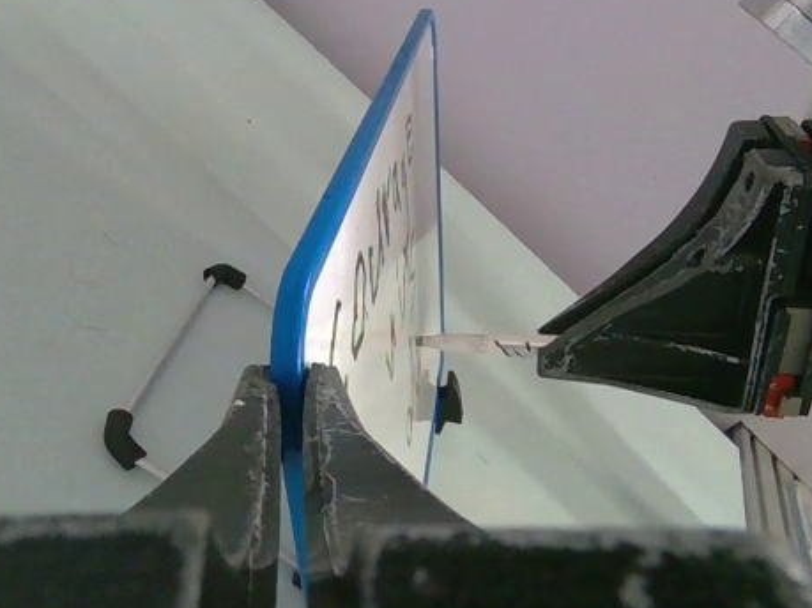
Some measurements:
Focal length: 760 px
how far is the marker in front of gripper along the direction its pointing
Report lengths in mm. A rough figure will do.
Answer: Approx. 115 millimeters.
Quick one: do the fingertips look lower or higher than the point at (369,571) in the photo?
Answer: Higher.
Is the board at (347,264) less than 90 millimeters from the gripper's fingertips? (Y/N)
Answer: Y.
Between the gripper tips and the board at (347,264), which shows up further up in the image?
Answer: The board at (347,264).
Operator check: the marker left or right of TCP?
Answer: Right.
